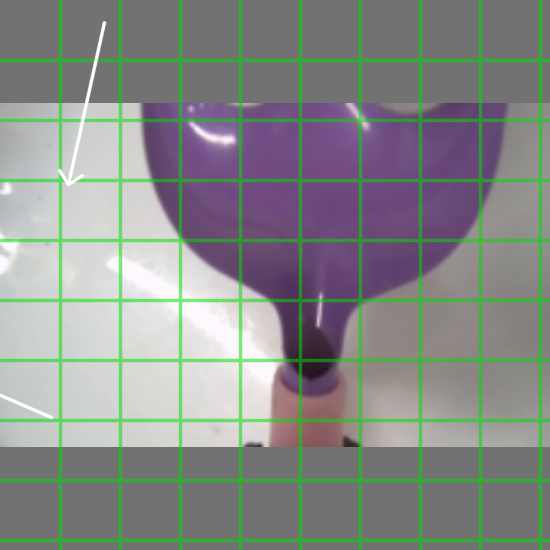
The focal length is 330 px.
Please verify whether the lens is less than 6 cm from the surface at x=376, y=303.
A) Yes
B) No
B) No

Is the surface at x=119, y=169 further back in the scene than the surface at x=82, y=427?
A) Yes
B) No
B) No

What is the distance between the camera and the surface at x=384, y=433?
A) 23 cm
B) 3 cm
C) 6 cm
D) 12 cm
D) 12 cm

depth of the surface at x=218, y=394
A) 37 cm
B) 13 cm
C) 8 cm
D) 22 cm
B) 13 cm

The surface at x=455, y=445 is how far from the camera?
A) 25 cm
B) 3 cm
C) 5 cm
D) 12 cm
D) 12 cm

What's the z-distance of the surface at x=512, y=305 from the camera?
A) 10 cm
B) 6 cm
A) 10 cm

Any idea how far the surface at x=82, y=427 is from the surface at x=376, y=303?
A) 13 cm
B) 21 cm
A) 13 cm

